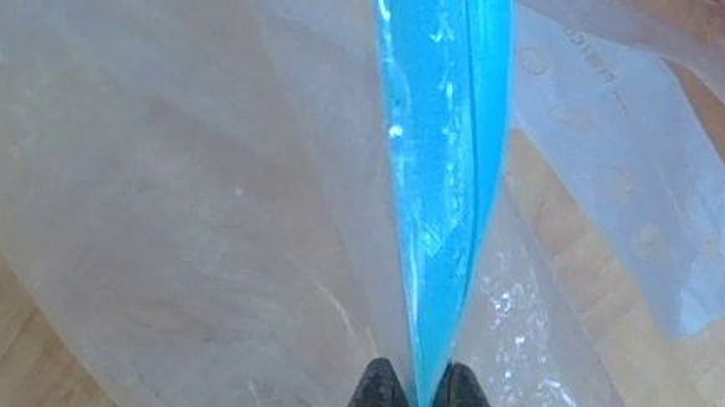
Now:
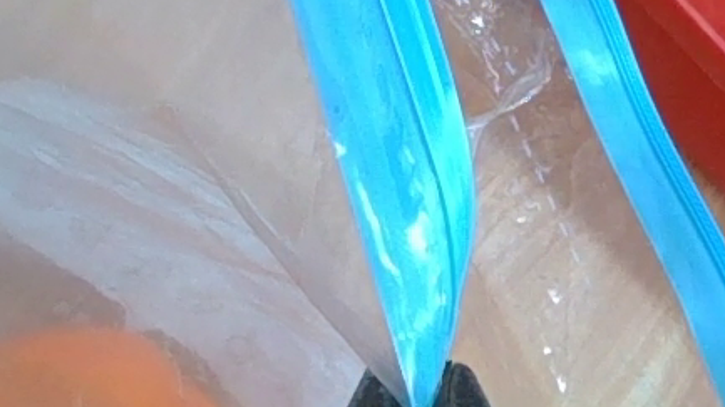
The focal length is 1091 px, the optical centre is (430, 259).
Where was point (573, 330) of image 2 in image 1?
[714, 334]
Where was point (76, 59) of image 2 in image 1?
[250, 34]
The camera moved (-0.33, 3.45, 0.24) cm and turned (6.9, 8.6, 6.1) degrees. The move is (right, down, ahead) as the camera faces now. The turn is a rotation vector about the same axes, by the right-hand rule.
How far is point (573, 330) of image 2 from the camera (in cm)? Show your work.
Match in image 1: (714, 334)
Lens distortion: small
Corrected for the turn = (714, 334) rotated by (-6.9, -8.6, -6.1) degrees = (560, 442)
Shift in y = 442 - 330 = 112 px
Pixels from centre = 442 - 259 = 183 px
Depth = (focal length * move down - pixels from centre * move ahead) / shift = (1091 * 3.45 - 183 * 0.24) / 112 = (3763.95 - 43.92) / 112 = 3720.03 / 112 = 33.2 cm
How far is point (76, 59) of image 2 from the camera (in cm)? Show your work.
Match in image 1: (250, 34)
Lens distortion: small
Corrected for the turn = (250, 34) rotated by (-6.9, -8.6, -6.1) degrees = (64, 192)
Shift in y = 192 - 59 = 133 px
Pixels from centre = 192 - 259 = -67 px
Depth = (focal length * move down - pixels from centre * move ahead) / shift = (1091 * 3.45 - (-67) * 0.24) / 133 = (3763.95 - (-16.08)) / 133 = 3780.03 / 133 = 28.4 cm
